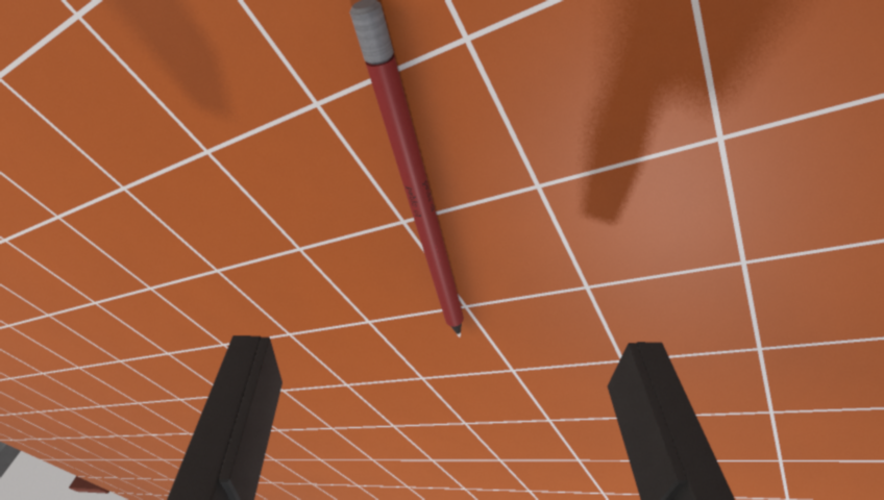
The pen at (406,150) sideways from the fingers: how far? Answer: Around 1.2 cm to the left.
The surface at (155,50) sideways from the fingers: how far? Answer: Around 8.3 cm to the left.
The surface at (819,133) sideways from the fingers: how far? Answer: Around 9.2 cm to the right.
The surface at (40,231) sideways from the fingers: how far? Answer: Around 18.2 cm to the left.
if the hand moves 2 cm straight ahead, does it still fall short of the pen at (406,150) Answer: Yes.
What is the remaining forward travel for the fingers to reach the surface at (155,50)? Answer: 6.6 cm more.
